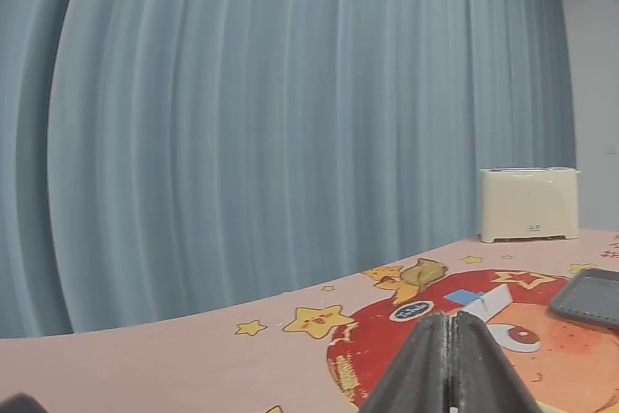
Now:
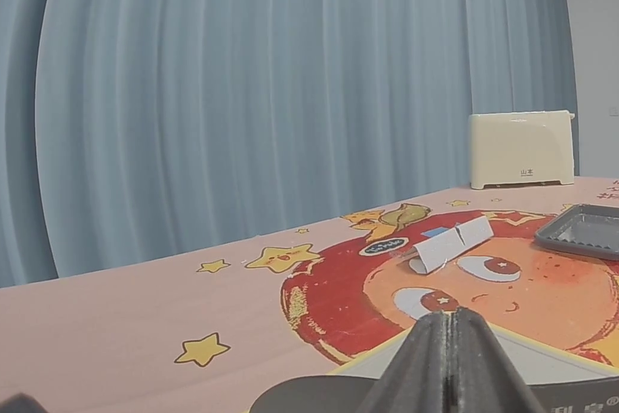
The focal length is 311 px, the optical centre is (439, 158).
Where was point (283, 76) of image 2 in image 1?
[296, 117]
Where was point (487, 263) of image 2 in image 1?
[510, 332]
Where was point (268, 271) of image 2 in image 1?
[307, 336]
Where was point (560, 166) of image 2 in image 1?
[566, 222]
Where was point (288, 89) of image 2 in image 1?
[301, 131]
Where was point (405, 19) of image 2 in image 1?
[414, 62]
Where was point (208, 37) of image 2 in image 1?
[225, 76]
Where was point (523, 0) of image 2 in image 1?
[526, 42]
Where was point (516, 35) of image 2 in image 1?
[519, 76]
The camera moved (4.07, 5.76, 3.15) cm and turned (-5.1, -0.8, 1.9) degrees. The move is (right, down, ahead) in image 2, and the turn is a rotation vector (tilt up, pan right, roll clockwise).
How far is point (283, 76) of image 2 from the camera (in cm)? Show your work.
Same point in image 1: (296, 117)
Lens distortion: too large to triangulate
Depth by eye ≈ 86.9 cm
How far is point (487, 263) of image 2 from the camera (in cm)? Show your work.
Same point in image 1: (510, 332)
Lens distortion: too large to triangulate
Depth by eye ≈ 29.1 cm
